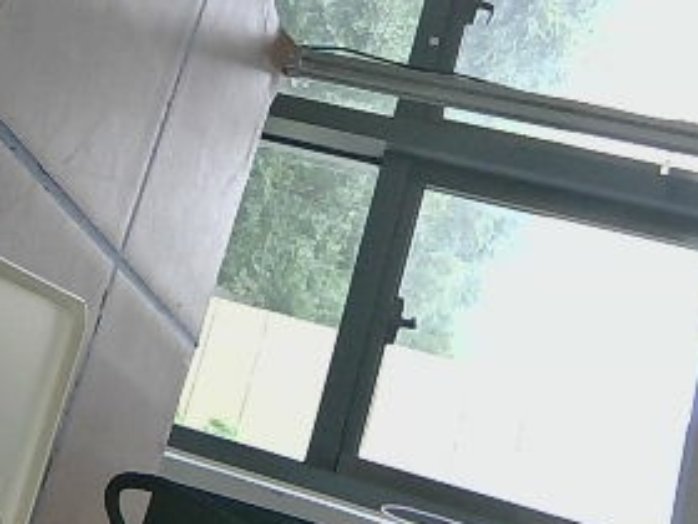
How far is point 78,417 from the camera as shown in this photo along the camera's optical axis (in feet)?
3.33

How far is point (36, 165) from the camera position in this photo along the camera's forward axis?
78.3 centimetres

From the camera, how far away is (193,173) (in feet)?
3.94

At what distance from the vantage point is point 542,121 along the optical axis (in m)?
1.45

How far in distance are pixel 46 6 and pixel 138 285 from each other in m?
0.41

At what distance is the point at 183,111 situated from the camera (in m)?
1.10

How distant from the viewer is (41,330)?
0.86 meters

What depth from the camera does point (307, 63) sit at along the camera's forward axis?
1454 millimetres

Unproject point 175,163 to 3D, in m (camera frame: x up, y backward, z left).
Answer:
(0.096, -1.126, 0.169)

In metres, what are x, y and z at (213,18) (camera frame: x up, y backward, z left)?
(0.241, -1.132, 0.133)

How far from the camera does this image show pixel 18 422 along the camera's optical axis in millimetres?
867

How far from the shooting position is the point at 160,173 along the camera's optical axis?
1078 millimetres

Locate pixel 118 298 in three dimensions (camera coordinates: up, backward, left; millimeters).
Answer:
(-34, -1048, 209)
